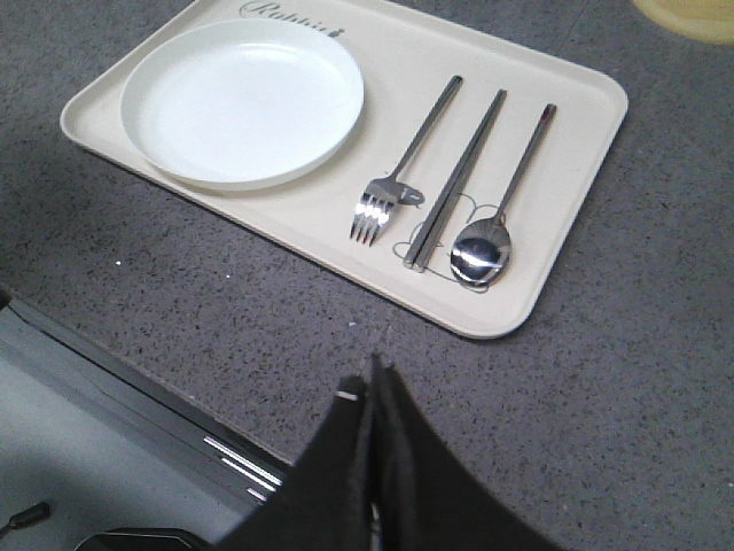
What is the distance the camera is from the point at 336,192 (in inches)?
15.90

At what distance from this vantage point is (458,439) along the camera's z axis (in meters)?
0.312

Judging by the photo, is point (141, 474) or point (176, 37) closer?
point (176, 37)

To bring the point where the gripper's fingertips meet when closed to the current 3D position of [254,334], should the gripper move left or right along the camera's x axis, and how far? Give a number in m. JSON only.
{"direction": "left", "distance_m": 0.070}

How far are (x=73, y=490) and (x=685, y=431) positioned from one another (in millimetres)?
1139

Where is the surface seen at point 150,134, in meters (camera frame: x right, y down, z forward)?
(-0.161, -0.096, 0.430)

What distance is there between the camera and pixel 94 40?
19.73 inches

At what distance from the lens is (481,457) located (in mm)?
306

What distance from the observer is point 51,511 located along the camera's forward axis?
3.564 ft

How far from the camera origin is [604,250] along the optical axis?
0.378 m

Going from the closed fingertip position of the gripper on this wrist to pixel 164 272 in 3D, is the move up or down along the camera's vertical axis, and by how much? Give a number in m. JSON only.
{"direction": "up", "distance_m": 0.025}

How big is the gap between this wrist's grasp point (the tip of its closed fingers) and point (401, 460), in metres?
0.036

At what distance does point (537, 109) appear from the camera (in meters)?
0.449

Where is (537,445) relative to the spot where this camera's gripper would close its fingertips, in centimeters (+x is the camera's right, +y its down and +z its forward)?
(9.2, 6.8, 19.3)

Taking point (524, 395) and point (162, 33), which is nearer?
point (524, 395)

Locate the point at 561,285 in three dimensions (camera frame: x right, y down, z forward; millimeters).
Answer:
(127, 15, 364)

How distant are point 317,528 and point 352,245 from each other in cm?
31.8

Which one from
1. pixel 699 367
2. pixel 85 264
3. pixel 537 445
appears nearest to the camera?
pixel 537 445

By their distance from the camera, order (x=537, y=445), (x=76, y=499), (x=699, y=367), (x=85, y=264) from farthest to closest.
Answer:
(x=76, y=499)
(x=85, y=264)
(x=699, y=367)
(x=537, y=445)

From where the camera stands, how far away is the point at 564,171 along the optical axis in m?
0.414

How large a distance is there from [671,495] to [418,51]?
37.6 cm

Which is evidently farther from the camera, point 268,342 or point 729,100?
point 729,100

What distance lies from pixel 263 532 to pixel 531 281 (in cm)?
32.1

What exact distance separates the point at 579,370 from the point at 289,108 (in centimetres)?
28.4

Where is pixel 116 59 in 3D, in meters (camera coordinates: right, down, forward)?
(-0.211, -0.173, 0.487)

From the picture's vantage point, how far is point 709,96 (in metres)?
0.459

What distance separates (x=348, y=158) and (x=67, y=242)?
202 mm
